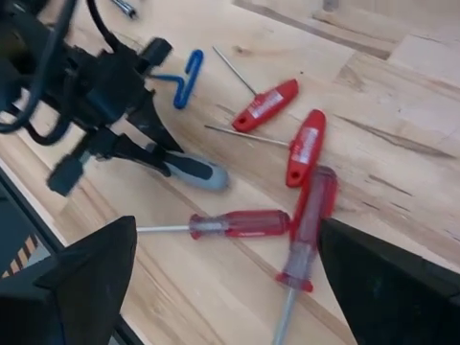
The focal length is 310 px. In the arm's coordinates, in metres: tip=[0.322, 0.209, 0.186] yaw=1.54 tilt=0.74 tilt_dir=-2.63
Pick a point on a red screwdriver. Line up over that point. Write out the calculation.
Red screwdriver: pixel (270, 101)
Where the gripper would land: (298, 243)
Gap right in the picture ≈ -0.017 m
Gap up in the picture ≈ 0.141 m
Picture right, in the arm's axes = (cos(yaw), sin(yaw)) = (cos(1.54), sin(1.54)) = (0.031, 1.000)
Picture up, in the arm's axes = (-sin(yaw), cos(yaw)) = (-1.000, 0.031)
Move = gap right · picture right + gap up · picture up = -0.017 · (0.031, 1.000) + 0.141 · (-1.000, 0.031) = (-0.142, -0.013) m
Goal = tip + move = (0.322, 0.209) + (-0.142, -0.013) = (0.180, 0.196) m
Length of the move = √((-0.142)² + (-0.013)²) = 0.143 m
Lined up before moving (within 0.02 m)? 0.143 ≥ 0.02, so no
